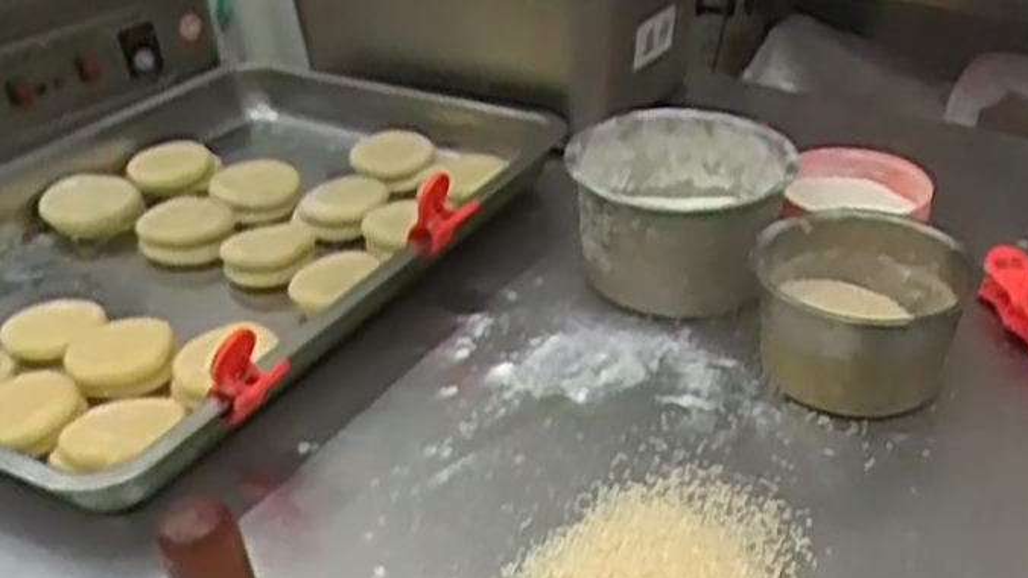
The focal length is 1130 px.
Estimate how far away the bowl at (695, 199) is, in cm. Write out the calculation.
Edge pixels: (563, 163), (798, 163)
True span ≈ 16.3 cm
Span in the image = 798 - 563 = 235 px
Depth = focal length × true span / span in the image = 1130 × 16.3 / 235 = 78.4 cm
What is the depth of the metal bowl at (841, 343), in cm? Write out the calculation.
Edge pixels: (754, 272), (978, 272)
True span ≈ 14.0 cm
Span in the image = 978 - 754 = 224 px
Depth = focal length × true span / span in the image = 1130 × 14.0 / 224 = 70.6 cm
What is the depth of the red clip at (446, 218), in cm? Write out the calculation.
Edge pixels: (477, 198), (423, 257)
True span ≈ 5.2 cm
Span in the image = √((477 - 423)² + (257 - 198)²) = 80 px
Depth = focal length × true span / span in the image = 1130 × 5.2 / 80 = 73.5 cm
